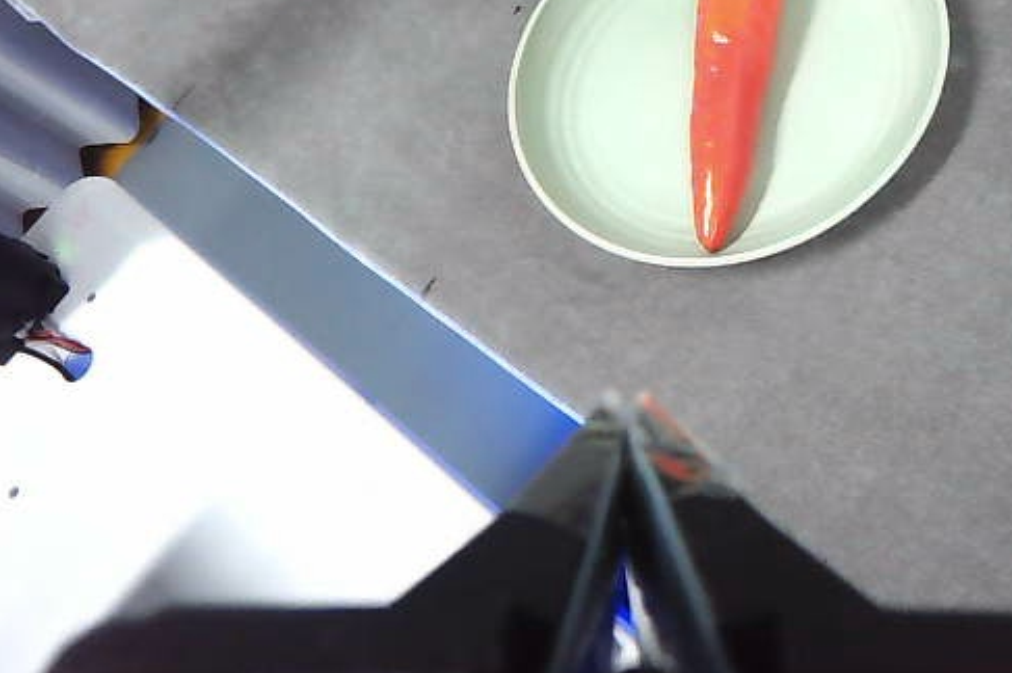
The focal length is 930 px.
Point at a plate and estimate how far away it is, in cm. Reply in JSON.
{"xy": [603, 61], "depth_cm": 46.6}
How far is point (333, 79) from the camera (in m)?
0.518
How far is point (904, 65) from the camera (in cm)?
40.4
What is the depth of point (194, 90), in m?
0.547
